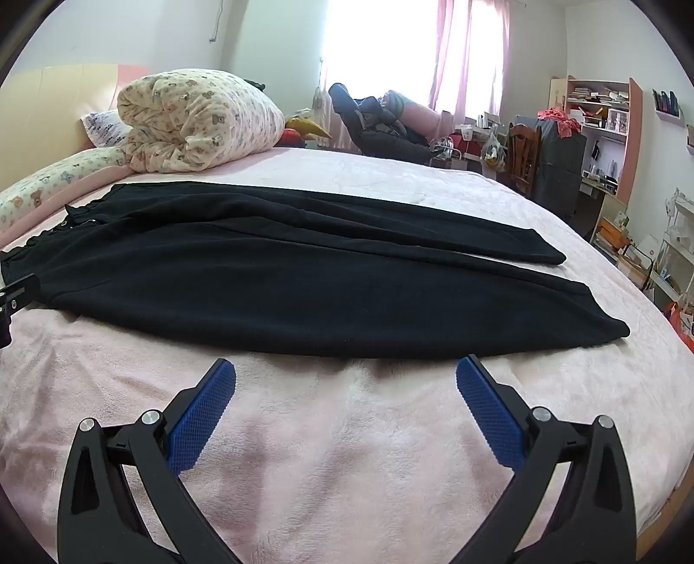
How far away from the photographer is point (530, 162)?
1421 millimetres

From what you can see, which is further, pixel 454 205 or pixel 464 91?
pixel 464 91

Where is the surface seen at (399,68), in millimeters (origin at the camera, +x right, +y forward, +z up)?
(463, 1768, 1880)

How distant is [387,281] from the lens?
0.814 feet

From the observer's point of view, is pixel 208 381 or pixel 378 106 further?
pixel 378 106

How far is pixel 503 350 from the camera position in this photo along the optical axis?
6.79 inches

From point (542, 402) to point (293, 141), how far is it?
1.91 m

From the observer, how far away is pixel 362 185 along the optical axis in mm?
631

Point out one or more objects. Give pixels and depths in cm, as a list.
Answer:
- chair (523, 155): 146.0 cm

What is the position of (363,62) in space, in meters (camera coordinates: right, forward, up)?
(0.143, 1.782, 1.950)

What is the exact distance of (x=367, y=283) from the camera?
242mm

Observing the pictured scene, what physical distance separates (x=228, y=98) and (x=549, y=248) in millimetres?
913

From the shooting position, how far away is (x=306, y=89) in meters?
1.96

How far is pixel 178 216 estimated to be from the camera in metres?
0.31

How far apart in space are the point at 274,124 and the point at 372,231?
3.063 ft

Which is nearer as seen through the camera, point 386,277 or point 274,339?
point 274,339

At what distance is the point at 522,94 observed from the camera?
177.7cm

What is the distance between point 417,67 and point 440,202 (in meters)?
2.09
